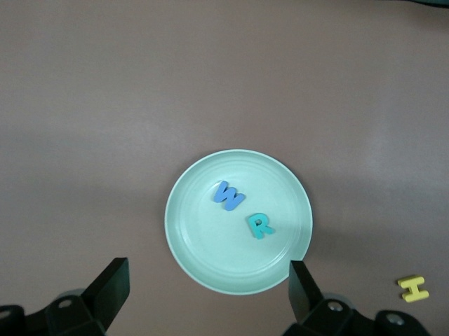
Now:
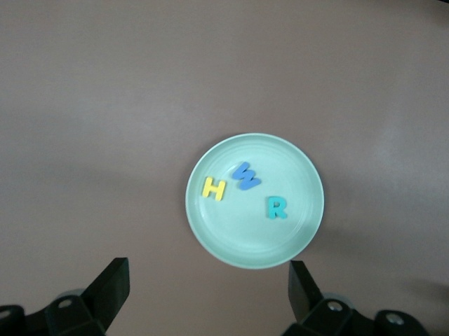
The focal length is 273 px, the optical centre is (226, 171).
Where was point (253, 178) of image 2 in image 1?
[236, 196]
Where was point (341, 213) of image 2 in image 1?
[332, 229]
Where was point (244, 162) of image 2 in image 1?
[224, 181]
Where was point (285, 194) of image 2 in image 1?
[271, 212]
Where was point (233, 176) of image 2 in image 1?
[214, 196]
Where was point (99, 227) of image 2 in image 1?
[75, 257]
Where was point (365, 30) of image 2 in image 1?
[344, 36]
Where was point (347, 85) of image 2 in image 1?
[329, 93]
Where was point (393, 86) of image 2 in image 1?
[377, 92]
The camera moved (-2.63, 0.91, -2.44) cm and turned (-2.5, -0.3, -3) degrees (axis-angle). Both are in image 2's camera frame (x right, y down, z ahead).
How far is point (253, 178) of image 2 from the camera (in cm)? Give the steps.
In image 1: (236, 196)
Lens distortion: small
Without the rotation = (236, 196) rotated by (2.5, 0.3, 3) degrees = (236, 185)
Disparity in x = 236 − 253 = -17 px
Pixels from centre = 236 − 226 = 10 px
Depth = (focal length × move right − pixels from centre × move ahead) / disparity = (273 × (-2.63) − 10 × (-2.44)) / (-17) = (-717.99 − (-24.4)) / (-17) = -693.59 / (-17) = 40.8 cm
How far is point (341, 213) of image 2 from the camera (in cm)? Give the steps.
In image 1: (332, 229)
Lens distortion: small
Without the rotation = (332, 229) rotated by (2.5, 0.3, 3) degrees = (330, 222)
Disparity in x = 330 − 341 = -11 px
Pixels from centre = 330 − 226 = 104 px
Depth = (focal length × move right − pixels from centre × move ahead) / disparity = (273 × (-2.63) − 104 × (-2.44)) / (-11) = (-717.99 − (-253.76)) / (-11) = -464.23 / (-11) = 42.2 cm
